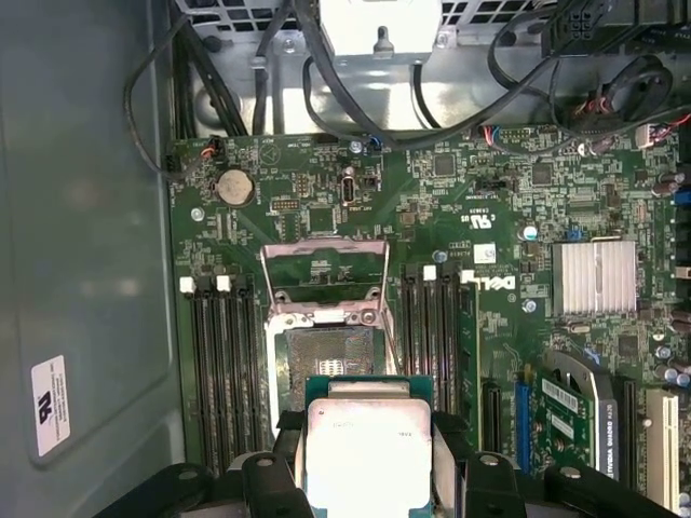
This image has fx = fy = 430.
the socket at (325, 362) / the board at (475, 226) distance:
121 millimetres
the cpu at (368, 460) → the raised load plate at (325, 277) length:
135 millimetres
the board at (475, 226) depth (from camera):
256 millimetres
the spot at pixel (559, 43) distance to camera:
197 millimetres
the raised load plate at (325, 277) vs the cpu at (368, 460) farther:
the raised load plate
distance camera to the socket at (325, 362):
256 millimetres
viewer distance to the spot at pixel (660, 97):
246 millimetres
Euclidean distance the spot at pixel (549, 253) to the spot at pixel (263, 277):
173 millimetres
